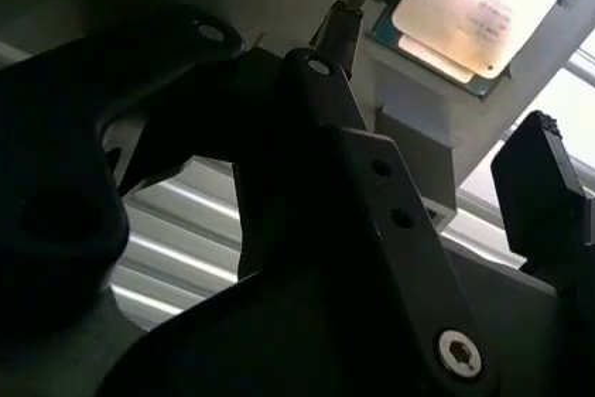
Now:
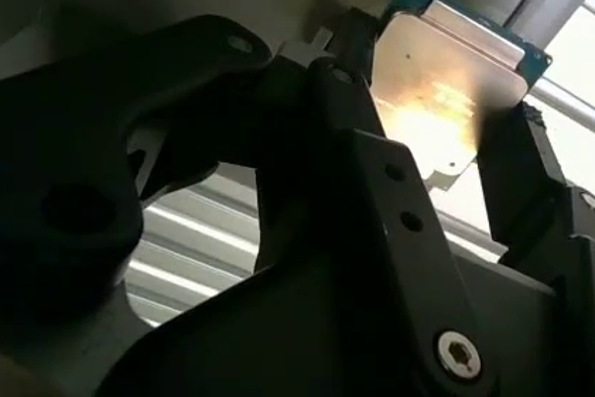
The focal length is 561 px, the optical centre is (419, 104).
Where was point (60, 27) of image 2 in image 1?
out of view
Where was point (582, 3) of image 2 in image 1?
out of view
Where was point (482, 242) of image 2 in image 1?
hidden
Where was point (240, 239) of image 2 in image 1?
hidden
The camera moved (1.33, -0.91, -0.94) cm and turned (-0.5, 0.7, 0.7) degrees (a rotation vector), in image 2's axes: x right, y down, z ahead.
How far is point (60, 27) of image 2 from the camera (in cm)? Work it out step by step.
In image 1: out of view, so can't triangulate
Estimated depth ≈ 19.4 cm
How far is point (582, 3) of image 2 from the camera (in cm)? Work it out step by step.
In image 1: out of view, so can't triangulate
Estimated depth ≈ 19.5 cm
